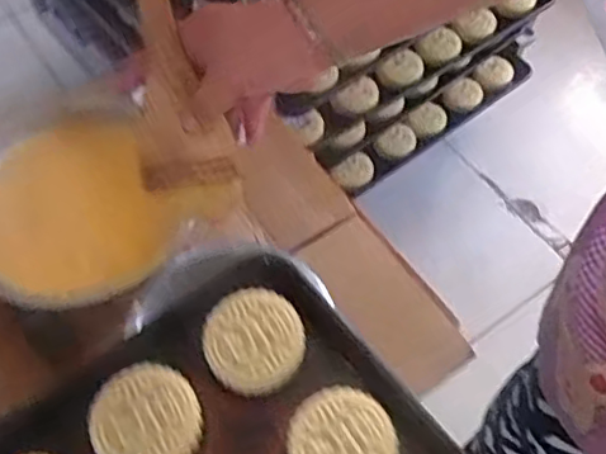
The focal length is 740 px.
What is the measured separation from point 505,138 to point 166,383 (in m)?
1.423

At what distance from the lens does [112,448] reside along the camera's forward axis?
0.510 m

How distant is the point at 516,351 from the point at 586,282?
2.641ft

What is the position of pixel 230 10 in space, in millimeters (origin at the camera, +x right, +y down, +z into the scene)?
(-51, -152, 510)

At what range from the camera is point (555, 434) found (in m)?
0.727

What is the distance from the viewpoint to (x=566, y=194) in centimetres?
171.6

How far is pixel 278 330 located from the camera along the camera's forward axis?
0.544m

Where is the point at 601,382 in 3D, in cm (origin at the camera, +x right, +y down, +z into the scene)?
(23.3, 12.0, 57.6)

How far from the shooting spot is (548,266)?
141.9cm

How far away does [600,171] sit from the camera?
1.691 meters

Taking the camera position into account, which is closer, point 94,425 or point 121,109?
point 94,425

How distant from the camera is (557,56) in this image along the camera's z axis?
1.724m

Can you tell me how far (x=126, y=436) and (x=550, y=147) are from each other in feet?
4.839

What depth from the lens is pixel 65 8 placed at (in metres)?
1.513

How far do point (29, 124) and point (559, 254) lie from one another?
1049 mm

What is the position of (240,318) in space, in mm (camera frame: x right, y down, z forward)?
(-46, 66, 548)

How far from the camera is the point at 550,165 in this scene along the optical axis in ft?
5.740

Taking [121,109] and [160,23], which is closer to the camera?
[160,23]

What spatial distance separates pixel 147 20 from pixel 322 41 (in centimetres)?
12.5

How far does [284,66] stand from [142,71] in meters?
0.118
